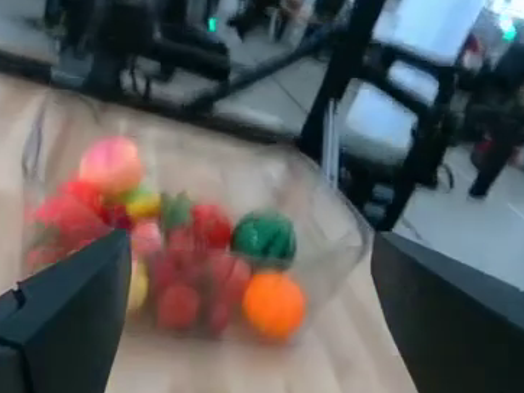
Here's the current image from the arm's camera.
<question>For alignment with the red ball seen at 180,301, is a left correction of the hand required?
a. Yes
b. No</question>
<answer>a</answer>
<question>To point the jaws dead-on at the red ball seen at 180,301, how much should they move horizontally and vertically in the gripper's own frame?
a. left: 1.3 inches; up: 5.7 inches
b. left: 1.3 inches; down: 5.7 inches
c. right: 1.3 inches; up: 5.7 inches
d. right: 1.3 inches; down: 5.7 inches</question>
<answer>b</answer>
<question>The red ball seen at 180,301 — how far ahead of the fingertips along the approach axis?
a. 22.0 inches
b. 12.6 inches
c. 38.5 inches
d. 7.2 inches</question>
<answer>d</answer>
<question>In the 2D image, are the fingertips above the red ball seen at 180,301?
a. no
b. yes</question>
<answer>b</answer>
